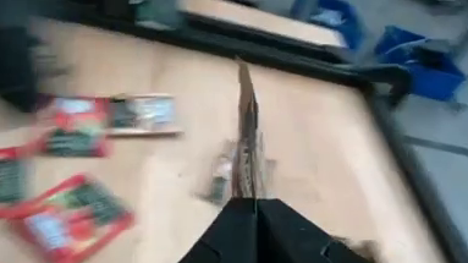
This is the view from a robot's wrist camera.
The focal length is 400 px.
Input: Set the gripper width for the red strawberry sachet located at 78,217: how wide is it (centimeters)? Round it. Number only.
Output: 7
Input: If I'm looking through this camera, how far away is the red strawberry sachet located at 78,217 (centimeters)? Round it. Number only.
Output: 30
